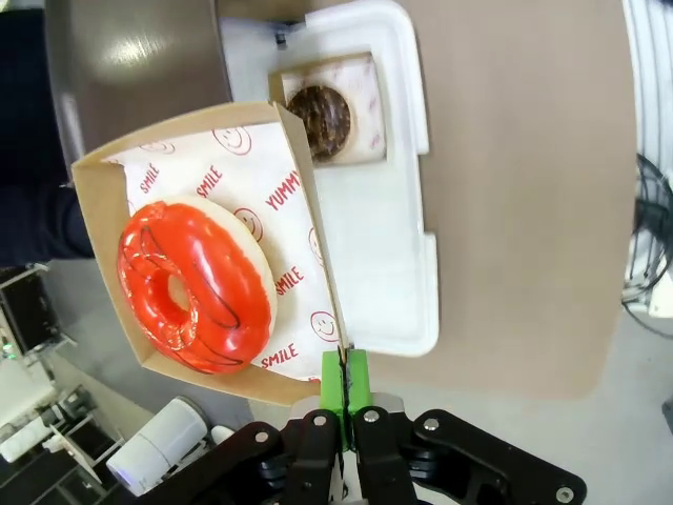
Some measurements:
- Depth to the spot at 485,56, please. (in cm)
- About 36.1cm.
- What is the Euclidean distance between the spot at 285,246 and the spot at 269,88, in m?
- About 0.369m.
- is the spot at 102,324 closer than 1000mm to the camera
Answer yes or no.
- No.
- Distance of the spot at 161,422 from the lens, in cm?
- About 260.8cm.
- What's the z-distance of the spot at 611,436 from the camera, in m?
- About 1.227m.
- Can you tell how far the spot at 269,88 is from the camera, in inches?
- About 18.0in.
